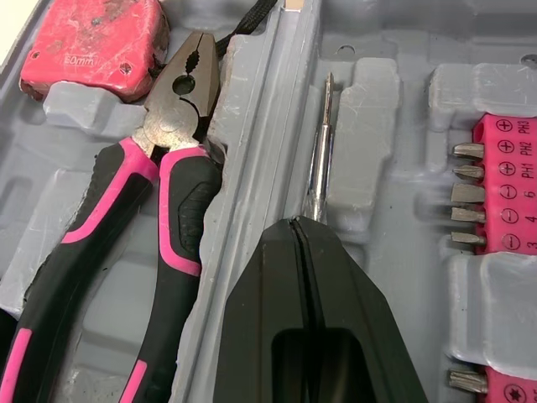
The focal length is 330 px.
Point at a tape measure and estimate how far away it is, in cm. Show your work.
Pixel: (93, 42)
Edges: (29, 51), (166, 51)
Size in the image = 166 - 29 = 137 px
Physical size ≈ 6.1 cm
Depth = focal length · physical size / size in the image = 330 · 6.1 / 137 = 14.7 cm
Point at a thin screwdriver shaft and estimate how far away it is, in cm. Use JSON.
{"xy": [320, 164], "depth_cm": 11.3}
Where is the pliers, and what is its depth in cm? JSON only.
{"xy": [169, 169], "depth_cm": 11.4}
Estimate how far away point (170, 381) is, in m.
0.096
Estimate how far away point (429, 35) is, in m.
0.135
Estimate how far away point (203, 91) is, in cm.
12.7
